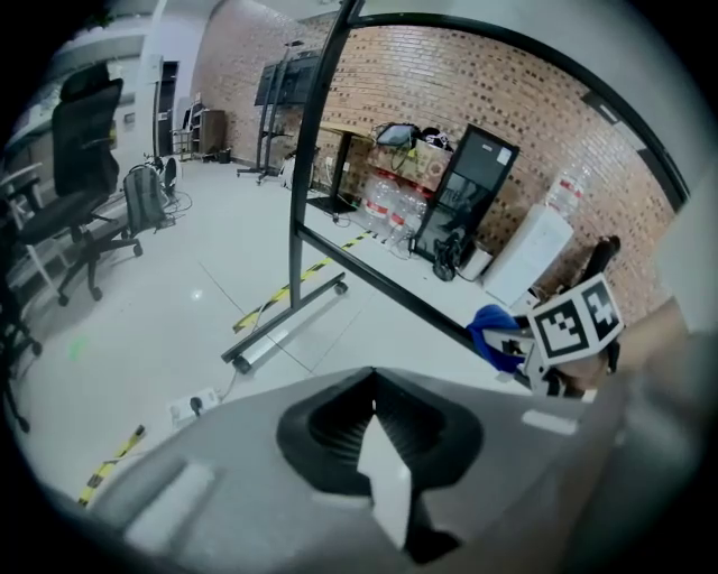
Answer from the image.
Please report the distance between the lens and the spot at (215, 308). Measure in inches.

19.2 inches.

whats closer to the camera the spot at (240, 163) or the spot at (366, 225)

The spot at (366, 225).

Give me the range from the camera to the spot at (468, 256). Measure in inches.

47.0 inches.

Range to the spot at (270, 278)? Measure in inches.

26.4 inches.

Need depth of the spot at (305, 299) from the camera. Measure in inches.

21.8 inches.

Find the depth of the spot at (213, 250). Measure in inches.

26.3 inches.

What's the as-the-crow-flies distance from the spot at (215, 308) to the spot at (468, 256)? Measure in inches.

60.1 inches.

